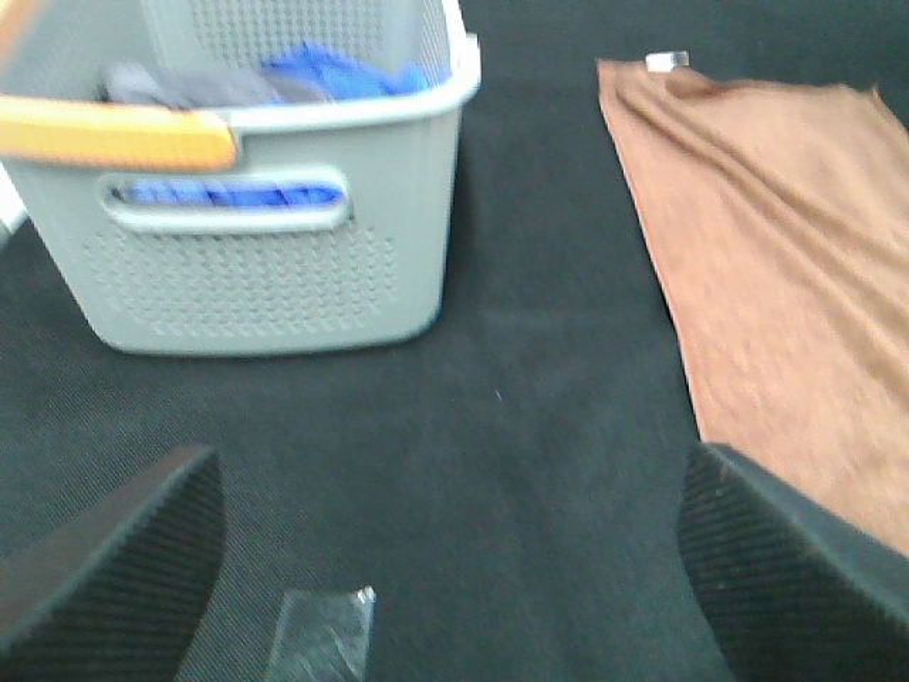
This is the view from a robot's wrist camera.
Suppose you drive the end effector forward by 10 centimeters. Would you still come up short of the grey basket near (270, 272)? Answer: Yes.
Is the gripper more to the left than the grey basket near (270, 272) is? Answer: No.
